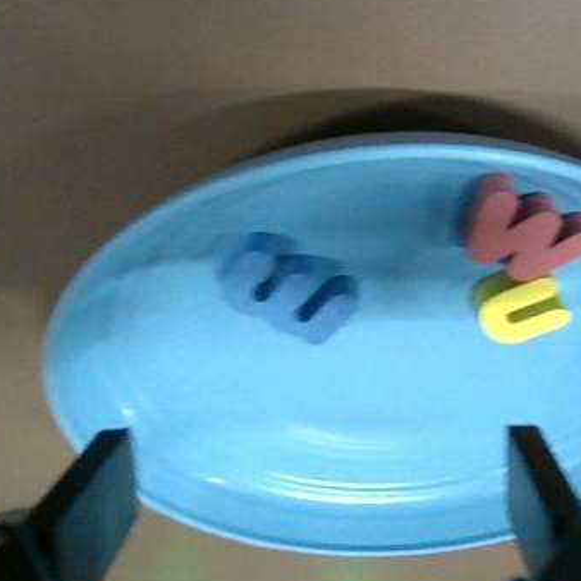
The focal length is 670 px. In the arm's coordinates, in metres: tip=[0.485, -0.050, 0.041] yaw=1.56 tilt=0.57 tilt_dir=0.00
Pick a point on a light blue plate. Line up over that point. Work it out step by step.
Light blue plate: at (397, 452)
Where the gripper would land: (325, 331)
Offset right in the image: about 0.023 m
Offset up in the image: about -0.079 m
Image right, in the arm's axes = (cos(yaw), sin(yaw)) = (cos(1.56), sin(1.56)) = (0.011, 1.000)
Image up, in the arm's axes = (-sin(yaw), cos(yaw)) = (-1.000, 0.011)
Move = offset right * image right + offset up * image up = 0.023 * (0.011, 1.000) + (-0.079) * (-1.000, 0.011) = (0.079, 0.022) m
New position = tip + move = (0.485, -0.050) + (0.079, 0.022) = (0.564, -0.028) m
Distance to move = sqrt(0.079^2 + 0.022^2) = 0.082 m
Lined up before moving (within 0.02 m)? 0.082 >= 0.02, so no
